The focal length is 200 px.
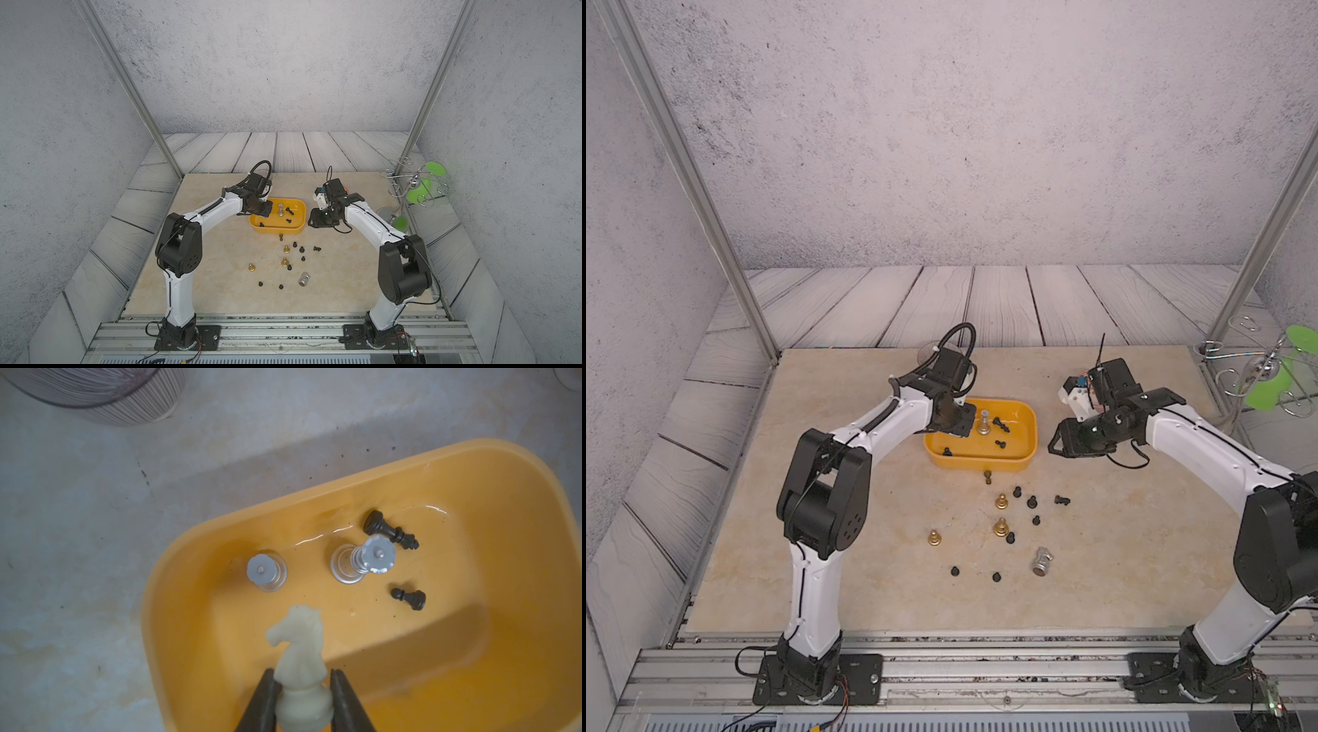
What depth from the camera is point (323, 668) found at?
83 millimetres

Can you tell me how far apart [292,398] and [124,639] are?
233mm

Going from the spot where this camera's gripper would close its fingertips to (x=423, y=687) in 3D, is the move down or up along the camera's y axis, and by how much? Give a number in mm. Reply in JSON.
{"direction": "down", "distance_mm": 47}

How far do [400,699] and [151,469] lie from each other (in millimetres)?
268

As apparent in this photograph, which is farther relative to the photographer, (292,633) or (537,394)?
(537,394)

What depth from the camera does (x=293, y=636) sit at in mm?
85

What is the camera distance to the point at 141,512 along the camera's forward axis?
16.8cm

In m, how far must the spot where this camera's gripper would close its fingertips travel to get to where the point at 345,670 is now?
0.087

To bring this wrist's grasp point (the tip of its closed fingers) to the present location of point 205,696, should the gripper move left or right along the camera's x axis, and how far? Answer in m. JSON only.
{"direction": "left", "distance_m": 0.059}

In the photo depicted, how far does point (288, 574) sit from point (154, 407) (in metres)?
0.137

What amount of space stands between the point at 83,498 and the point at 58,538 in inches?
1.41

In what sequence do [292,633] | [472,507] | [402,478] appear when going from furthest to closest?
[472,507] > [402,478] > [292,633]

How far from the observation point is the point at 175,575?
0.111m

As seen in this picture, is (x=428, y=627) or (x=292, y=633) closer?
(x=292, y=633)

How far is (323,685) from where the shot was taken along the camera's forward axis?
0.266ft

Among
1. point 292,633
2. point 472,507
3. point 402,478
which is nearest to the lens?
point 292,633

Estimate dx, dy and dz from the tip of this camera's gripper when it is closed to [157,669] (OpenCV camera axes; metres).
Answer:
(-0.071, 0.002, 0.007)

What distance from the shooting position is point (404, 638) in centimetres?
16.8

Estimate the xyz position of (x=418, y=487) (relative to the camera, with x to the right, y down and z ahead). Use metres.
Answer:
(0.083, -0.045, 0.139)

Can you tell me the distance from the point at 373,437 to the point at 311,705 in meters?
0.190

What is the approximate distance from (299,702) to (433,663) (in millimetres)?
150

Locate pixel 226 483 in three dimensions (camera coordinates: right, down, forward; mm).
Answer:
(-59, -59, 171)

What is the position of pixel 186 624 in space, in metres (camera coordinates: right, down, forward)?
(-0.071, 0.039, 0.130)

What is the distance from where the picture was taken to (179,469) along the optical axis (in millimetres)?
170

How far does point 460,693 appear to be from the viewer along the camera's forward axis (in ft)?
0.500

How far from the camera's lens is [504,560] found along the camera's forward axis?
0.151 metres

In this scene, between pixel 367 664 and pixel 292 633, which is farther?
pixel 367 664
